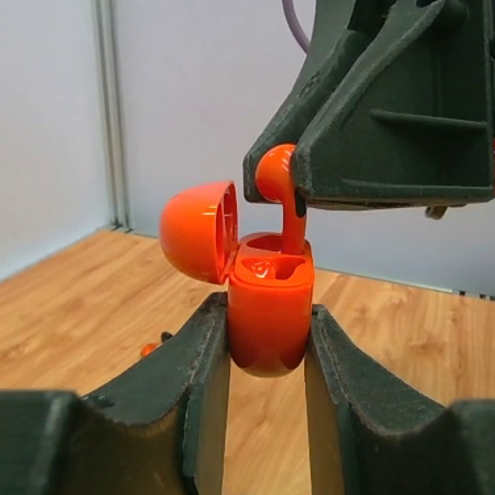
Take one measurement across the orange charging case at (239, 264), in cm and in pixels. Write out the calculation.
Physical span ≈ 4.9 cm
Edges: (224, 181), (261, 375)
Span in the image = sqrt((261 - 224)^2 + (375 - 181)^2) = 197 px
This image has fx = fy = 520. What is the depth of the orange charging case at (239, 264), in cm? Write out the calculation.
Depth = focal length * physical span / span in the image = 520 * 4.9 / 197 = 12.9 cm
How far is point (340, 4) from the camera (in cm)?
18.5
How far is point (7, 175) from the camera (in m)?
0.764
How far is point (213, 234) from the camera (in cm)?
11.7
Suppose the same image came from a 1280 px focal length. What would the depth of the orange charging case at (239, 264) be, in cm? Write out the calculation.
Depth = focal length * physical span / span in the image = 1280 * 4.9 / 197 = 31.8 cm
